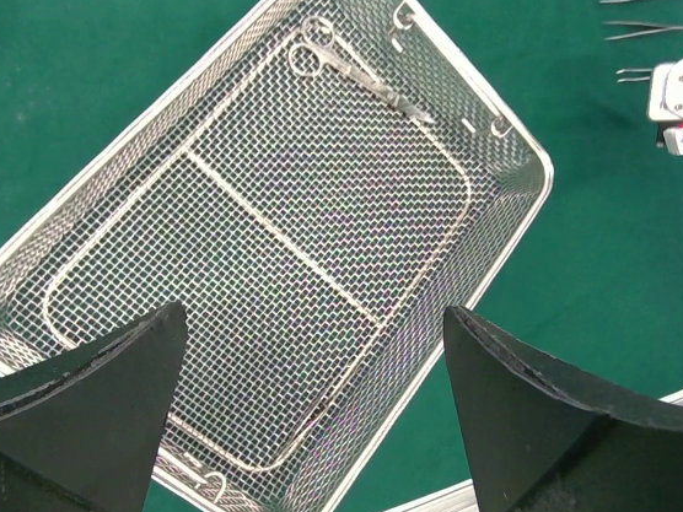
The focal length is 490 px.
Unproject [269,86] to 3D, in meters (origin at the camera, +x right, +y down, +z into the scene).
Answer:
(-0.055, -0.130, 0.369)

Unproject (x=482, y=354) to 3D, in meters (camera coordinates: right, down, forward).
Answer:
(0.033, 0.023, 0.112)

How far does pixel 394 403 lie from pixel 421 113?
23.7cm

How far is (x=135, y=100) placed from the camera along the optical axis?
1.098 ft

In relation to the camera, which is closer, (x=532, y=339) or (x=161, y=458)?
(x=161, y=458)

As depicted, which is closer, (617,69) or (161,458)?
(161,458)

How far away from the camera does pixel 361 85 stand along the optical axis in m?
0.39

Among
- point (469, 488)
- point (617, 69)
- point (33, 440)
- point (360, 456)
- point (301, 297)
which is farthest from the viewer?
point (617, 69)

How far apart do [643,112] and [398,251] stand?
0.34 meters

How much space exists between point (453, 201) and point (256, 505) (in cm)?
28.9

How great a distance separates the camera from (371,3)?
0.36m

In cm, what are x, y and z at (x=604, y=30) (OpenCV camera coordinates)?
(27.8, -23.9, 51.1)

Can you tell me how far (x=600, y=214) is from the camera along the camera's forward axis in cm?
50.1

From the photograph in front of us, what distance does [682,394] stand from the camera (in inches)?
21.39

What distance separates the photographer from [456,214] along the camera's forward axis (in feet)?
1.41

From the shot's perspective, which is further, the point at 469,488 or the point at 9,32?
the point at 469,488

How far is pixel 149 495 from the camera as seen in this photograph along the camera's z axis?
330 mm

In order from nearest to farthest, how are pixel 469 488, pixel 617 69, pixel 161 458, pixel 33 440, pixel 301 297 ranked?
1. pixel 33 440
2. pixel 161 458
3. pixel 301 297
4. pixel 469 488
5. pixel 617 69

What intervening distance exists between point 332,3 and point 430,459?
1.277ft

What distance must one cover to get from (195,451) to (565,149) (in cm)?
43.5

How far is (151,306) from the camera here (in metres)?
0.33

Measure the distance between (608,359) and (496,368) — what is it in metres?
0.47

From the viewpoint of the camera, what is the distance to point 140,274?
1.093 feet
